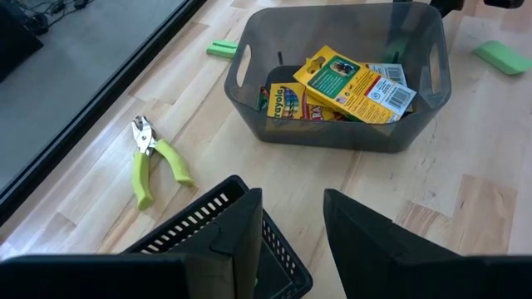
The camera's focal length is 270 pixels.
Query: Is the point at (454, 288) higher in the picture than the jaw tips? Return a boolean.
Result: False.
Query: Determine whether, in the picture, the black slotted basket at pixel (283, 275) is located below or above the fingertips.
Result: Below.
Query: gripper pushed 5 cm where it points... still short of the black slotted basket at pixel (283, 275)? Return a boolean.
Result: True
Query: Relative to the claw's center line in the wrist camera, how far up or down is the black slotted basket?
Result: 13 cm down.
